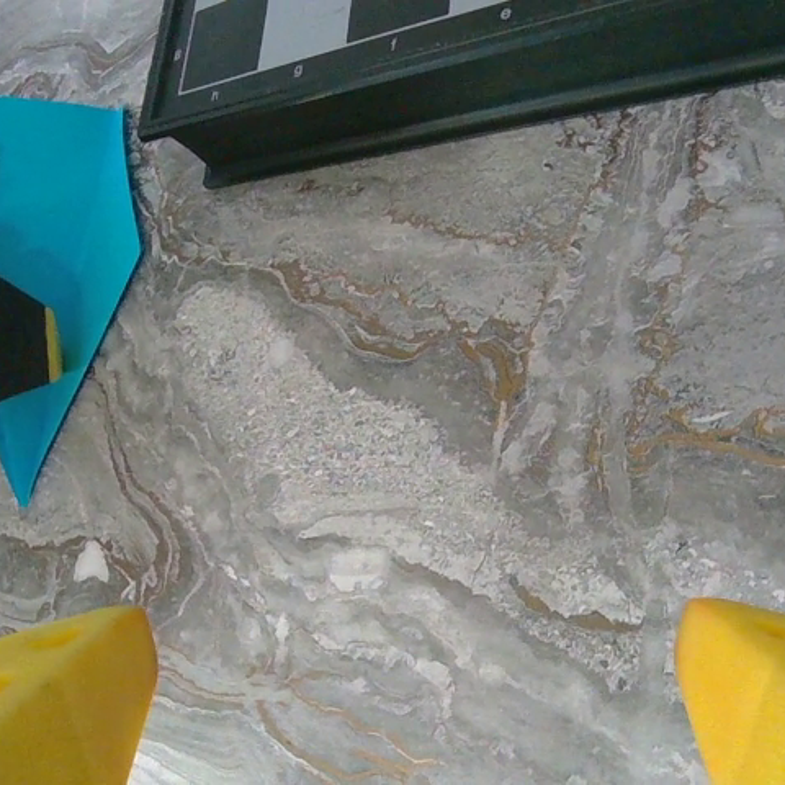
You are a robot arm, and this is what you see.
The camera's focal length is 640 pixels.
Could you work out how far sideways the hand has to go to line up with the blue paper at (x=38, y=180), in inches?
For the blue paper at (x=38, y=180): 7.5 inches to the left.
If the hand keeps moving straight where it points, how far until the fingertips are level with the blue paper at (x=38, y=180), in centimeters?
About 27.4 centimeters, forward only.
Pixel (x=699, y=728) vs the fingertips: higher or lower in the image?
Pixel (x=699, y=728) is lower in the image.
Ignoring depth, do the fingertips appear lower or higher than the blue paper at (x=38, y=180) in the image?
The fingertips are lower in the image.
